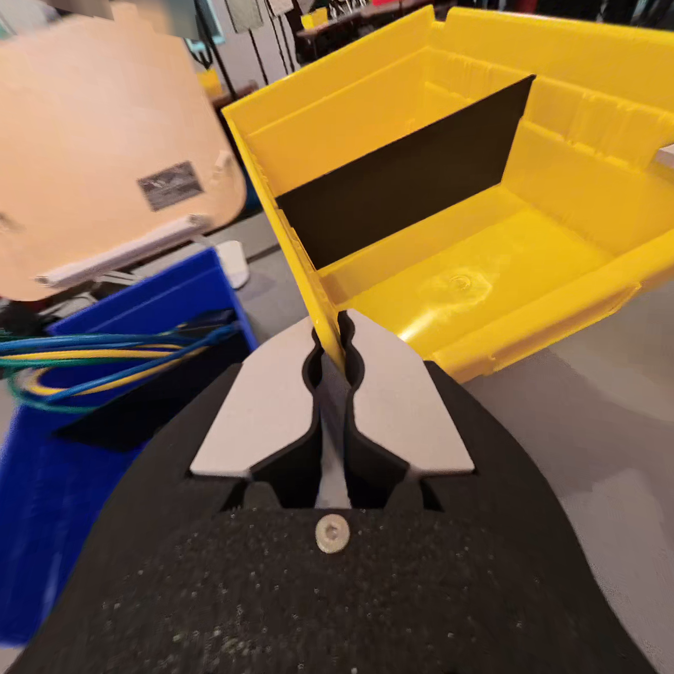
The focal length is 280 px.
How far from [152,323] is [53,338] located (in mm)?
175

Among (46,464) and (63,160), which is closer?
(46,464)

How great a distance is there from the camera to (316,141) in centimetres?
29.1

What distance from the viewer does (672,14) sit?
4.213 ft

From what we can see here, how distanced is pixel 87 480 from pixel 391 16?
2.991 m

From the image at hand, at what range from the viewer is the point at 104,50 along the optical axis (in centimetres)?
30.9

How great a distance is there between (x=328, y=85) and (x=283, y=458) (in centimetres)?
32.8

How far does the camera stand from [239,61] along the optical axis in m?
4.039

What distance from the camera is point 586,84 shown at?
0.168 m

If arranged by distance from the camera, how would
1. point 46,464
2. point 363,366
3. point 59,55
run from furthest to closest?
1. point 59,55
2. point 46,464
3. point 363,366

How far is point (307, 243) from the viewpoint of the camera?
227mm

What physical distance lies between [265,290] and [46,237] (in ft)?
0.874

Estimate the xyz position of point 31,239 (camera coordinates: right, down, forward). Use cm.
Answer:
(-37.1, -11.8, 34.3)

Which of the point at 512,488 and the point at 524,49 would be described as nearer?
the point at 512,488

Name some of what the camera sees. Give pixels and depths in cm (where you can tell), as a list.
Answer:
- black divider [401,182]: 21.5 cm
- empty yellow bin [492,262]: 21.9 cm
- tan board [102,138]: 33.0 cm
- blue bin [146,328]

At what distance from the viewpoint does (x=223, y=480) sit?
0.061 m

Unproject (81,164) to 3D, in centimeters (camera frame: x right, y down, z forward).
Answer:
(-30.1, -20.3, 33.3)

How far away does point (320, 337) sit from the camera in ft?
0.367
